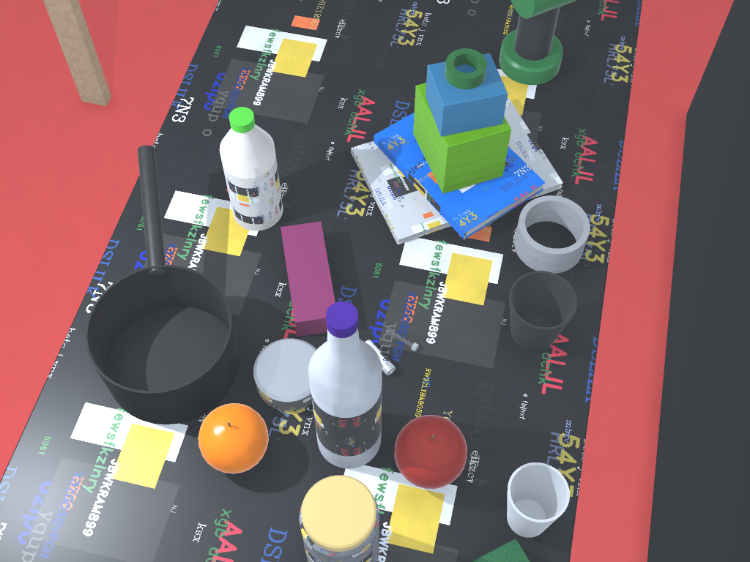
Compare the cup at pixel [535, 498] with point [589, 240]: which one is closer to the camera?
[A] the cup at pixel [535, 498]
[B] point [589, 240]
A
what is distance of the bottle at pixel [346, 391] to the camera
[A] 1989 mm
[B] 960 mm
B
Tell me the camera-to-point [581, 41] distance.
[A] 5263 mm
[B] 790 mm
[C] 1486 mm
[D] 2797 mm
C
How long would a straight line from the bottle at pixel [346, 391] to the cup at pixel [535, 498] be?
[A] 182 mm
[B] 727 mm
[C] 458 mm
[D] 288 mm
D
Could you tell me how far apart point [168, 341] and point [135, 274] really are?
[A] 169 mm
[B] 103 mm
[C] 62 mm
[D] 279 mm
B
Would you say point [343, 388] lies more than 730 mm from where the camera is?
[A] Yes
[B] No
A
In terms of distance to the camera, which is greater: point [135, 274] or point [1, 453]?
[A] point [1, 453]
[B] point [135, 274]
A
